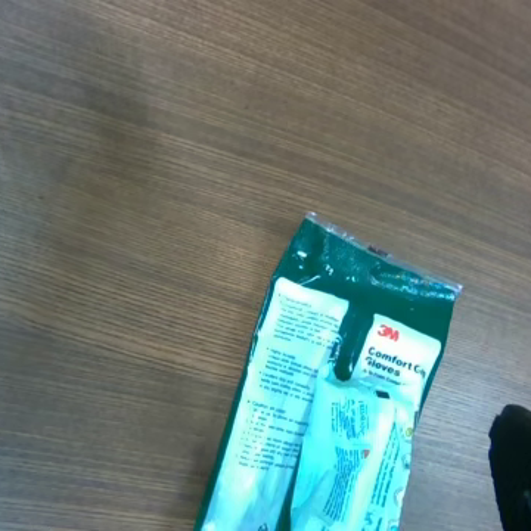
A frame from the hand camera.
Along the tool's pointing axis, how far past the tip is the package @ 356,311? about 20.0 cm
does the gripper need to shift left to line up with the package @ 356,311 no
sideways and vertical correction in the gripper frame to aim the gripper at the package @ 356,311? right by 7.5 cm, then down by 9.3 cm
